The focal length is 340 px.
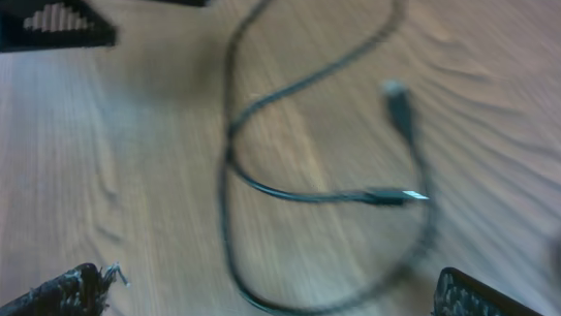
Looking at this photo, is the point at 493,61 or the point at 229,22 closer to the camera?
the point at 493,61

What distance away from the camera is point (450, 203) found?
198 mm

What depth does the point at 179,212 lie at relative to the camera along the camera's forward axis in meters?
0.250

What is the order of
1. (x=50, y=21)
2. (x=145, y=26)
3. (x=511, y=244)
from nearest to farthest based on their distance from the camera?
(x=511, y=244) → (x=50, y=21) → (x=145, y=26)

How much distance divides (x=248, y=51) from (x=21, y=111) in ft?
0.882

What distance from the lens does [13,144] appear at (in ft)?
1.121

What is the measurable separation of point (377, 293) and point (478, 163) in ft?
0.323

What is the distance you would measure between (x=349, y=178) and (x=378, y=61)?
0.308 feet

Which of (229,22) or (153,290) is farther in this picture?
(229,22)

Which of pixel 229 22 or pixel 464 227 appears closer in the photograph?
pixel 464 227

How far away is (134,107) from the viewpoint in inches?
12.11

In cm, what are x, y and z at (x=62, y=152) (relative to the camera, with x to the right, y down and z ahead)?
(-20.8, -0.5, 31.4)

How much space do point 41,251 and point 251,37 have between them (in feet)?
0.841

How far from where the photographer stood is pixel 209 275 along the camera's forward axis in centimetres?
22.4

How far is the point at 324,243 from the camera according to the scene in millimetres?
210

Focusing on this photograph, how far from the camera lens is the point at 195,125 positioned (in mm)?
278

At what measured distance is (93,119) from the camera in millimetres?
319

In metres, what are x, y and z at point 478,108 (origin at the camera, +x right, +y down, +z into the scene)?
(0.126, -0.031, 0.215)

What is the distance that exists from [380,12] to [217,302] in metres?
0.247

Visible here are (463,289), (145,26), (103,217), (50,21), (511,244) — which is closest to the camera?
(463,289)

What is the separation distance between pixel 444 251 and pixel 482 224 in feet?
0.086

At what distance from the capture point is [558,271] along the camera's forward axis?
0.171m

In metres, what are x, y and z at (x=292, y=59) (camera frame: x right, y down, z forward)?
(0.010, -0.081, 0.276)
